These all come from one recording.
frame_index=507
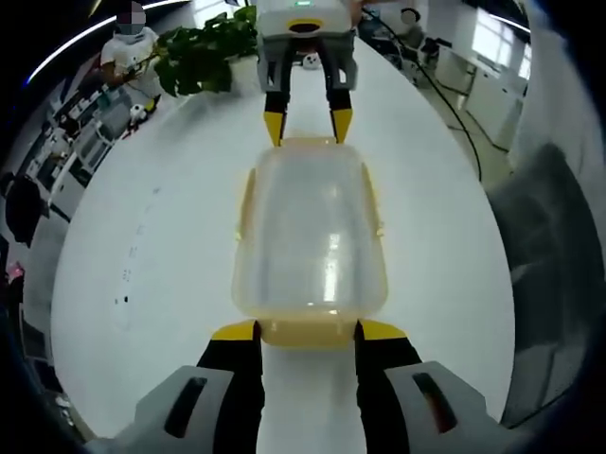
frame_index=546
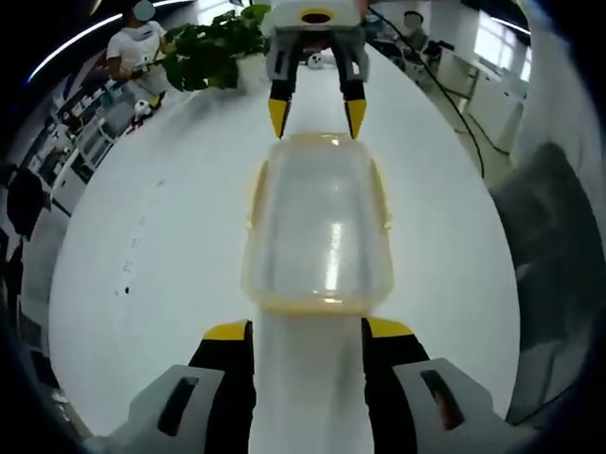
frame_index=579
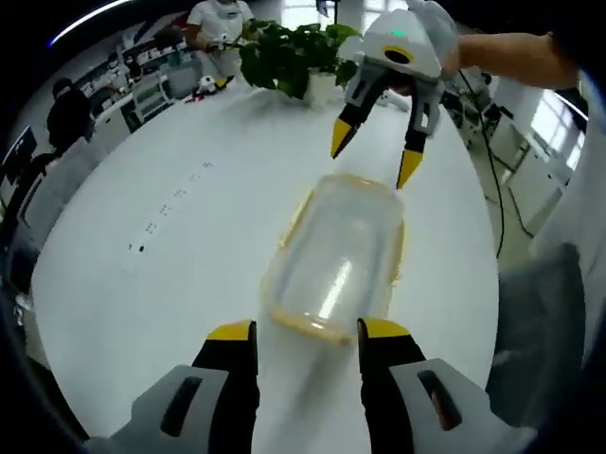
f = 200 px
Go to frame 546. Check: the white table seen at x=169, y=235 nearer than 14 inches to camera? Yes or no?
yes
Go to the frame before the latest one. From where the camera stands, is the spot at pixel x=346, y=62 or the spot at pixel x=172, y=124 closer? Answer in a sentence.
Of the spot at pixel x=346, y=62 and the spot at pixel x=172, y=124, nearest the camera position is the spot at pixel x=346, y=62.
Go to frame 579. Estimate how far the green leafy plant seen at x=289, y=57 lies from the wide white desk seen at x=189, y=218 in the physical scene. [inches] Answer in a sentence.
The distance separating the wide white desk seen at x=189, y=218 and the green leafy plant seen at x=289, y=57 is roughly 17.4 inches.
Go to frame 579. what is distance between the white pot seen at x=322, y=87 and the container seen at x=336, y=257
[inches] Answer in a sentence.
Between the white pot seen at x=322, y=87 and the container seen at x=336, y=257, the distance is 17.8 inches.
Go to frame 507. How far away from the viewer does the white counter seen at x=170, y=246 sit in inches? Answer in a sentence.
The white counter seen at x=170, y=246 lies at roughly 9.5 inches from the camera.
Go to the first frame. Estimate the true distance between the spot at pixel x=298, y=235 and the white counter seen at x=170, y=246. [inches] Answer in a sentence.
The vector from the spot at pixel x=298, y=235 to the white counter seen at x=170, y=246 has a length of 7.5 inches.
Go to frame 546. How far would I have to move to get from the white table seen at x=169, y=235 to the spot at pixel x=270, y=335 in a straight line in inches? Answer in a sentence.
A string stretched from the white table seen at x=169, y=235 to the spot at pixel x=270, y=335 would measure 7.9 inches.
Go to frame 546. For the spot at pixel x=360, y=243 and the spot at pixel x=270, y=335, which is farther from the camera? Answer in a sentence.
As for the spot at pixel x=360, y=243 and the spot at pixel x=270, y=335, the farther away is the spot at pixel x=360, y=243.
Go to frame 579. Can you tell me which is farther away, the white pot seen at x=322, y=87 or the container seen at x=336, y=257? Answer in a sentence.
Of the two, the white pot seen at x=322, y=87 and the container seen at x=336, y=257, the farther is the white pot.
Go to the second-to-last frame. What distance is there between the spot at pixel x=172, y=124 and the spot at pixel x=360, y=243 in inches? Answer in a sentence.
A string stretched from the spot at pixel x=172, y=124 to the spot at pixel x=360, y=243 would measure 23.3 inches.
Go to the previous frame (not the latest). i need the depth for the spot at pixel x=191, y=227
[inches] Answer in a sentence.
The spot at pixel x=191, y=227 appears at a camera distance of 9.8 inches.
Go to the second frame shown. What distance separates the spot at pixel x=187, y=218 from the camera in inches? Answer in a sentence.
The distance from the camera to the spot at pixel x=187, y=218 comes out to 10.0 inches.
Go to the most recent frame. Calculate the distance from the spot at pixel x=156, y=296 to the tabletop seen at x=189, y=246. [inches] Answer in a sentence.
The spot at pixel x=156, y=296 and the tabletop seen at x=189, y=246 sit about 3.6 inches from each other.
